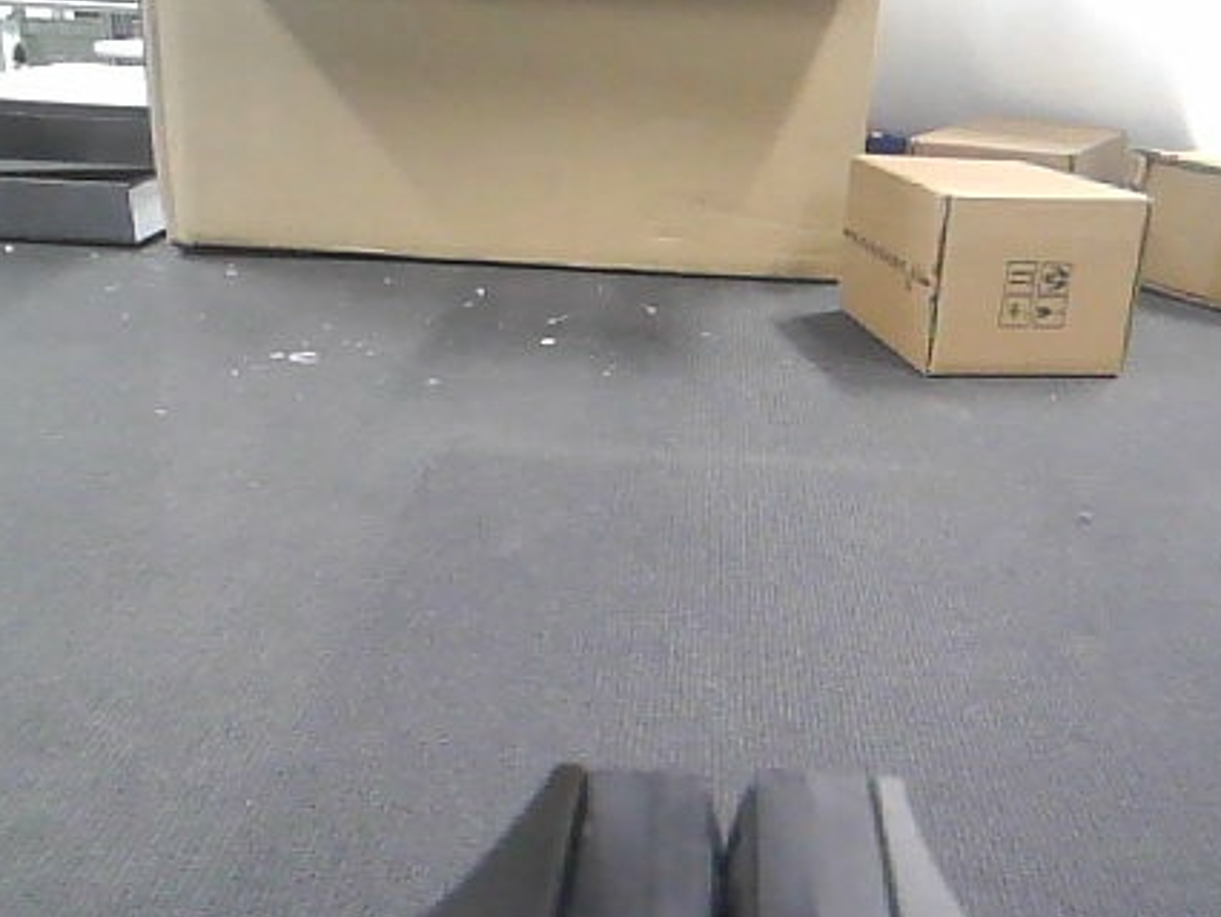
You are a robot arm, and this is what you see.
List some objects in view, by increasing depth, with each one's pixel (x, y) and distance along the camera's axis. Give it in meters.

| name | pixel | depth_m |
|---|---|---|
| small cardboard box | [961, 267] | 0.722 |
| small cardboard box | [1081, 150] | 0.938 |

